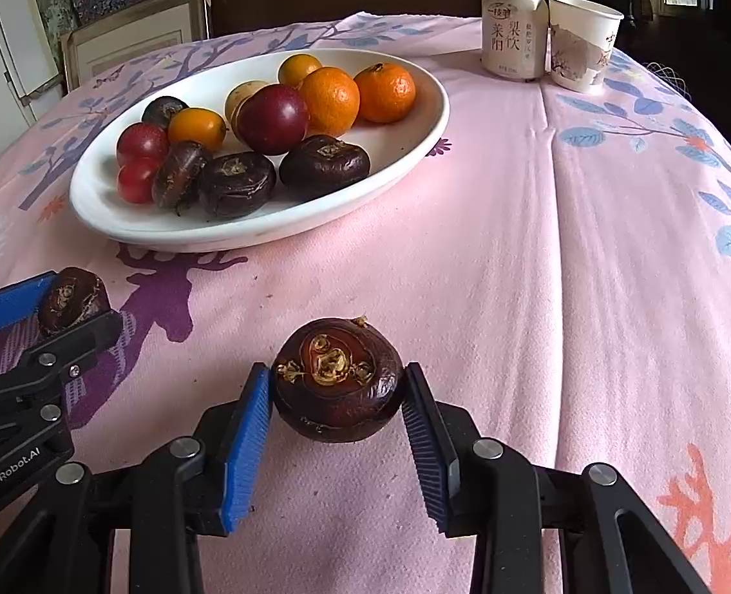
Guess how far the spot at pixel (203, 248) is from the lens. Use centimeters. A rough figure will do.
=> roughly 17 centimeters
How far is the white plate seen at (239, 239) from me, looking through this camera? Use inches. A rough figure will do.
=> roughly 6 inches
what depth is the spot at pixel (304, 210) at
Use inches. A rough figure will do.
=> roughly 6 inches
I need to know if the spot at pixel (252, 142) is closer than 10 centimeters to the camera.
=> no
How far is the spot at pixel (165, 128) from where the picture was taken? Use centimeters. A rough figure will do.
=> roughly 24 centimeters
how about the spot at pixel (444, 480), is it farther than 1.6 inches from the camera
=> yes
